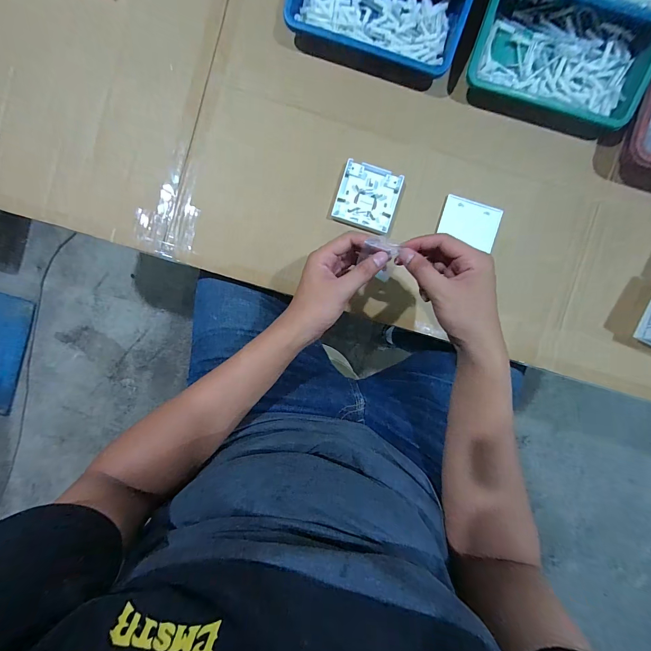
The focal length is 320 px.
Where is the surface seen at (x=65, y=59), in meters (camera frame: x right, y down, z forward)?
(-0.384, -0.393, 0.467)

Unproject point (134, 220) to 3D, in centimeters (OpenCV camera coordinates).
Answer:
(-28.7, -15.7, 47.5)

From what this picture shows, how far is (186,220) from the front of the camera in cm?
48.6

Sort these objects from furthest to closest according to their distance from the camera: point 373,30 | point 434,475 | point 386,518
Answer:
1. point 373,30
2. point 434,475
3. point 386,518

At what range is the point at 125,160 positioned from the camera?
18.60 inches

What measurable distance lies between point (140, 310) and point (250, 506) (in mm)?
1140

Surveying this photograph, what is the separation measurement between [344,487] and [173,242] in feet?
1.35

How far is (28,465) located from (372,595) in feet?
4.97

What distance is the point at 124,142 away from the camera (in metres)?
0.47

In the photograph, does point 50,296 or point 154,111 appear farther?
point 50,296

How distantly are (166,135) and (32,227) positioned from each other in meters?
1.09

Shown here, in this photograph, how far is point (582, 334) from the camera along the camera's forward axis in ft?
1.64

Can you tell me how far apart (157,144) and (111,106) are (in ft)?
0.29

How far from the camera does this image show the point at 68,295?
1193 mm

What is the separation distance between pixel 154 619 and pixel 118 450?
0.21m

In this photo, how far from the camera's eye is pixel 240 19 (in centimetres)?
47.2

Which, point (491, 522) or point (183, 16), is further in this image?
point (183, 16)

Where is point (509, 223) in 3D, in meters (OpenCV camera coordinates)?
(0.274, -0.152, 0.487)

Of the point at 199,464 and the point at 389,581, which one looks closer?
the point at 389,581

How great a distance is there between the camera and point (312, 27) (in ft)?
1.45

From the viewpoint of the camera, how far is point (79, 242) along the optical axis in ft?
3.90

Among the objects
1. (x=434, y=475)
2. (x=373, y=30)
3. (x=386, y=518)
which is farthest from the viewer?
(x=373, y=30)

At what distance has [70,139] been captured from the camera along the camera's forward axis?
47.0cm
